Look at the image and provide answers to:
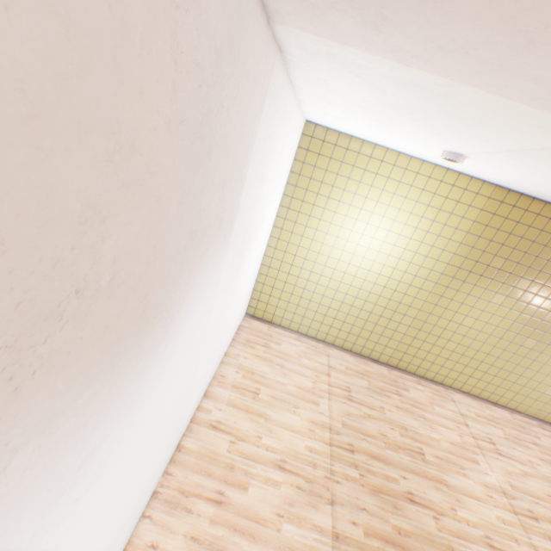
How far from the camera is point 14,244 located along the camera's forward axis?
0.59 metres

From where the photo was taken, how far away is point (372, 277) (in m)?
6.02

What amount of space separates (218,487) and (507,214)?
6.53 m

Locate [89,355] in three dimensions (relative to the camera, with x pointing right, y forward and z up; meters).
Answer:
(-0.67, 0.99, -0.29)

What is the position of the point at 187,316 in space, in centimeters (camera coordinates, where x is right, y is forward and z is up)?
(-65, 203, -30)

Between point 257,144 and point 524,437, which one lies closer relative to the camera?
point 257,144

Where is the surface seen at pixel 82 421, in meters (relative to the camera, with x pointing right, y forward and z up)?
(-0.77, 1.10, -0.58)

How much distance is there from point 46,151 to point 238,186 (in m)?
1.66

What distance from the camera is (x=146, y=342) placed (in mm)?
1461

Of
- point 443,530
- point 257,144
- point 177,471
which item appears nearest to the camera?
point 257,144

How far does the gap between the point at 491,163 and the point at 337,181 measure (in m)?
2.54

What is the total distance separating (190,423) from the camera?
3961 millimetres

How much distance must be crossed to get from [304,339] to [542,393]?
223 inches

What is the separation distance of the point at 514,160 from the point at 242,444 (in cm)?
474

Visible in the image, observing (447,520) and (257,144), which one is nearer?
(257,144)

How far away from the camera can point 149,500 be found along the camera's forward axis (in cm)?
304

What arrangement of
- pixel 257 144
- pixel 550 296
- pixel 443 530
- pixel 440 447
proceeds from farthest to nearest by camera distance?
pixel 550 296 → pixel 440 447 → pixel 443 530 → pixel 257 144

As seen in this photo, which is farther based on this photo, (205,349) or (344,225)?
(344,225)

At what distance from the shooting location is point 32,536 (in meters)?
1.04

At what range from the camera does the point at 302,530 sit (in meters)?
3.23

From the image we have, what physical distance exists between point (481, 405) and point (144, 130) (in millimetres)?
8435

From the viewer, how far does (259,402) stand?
464cm

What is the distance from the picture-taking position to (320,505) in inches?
139
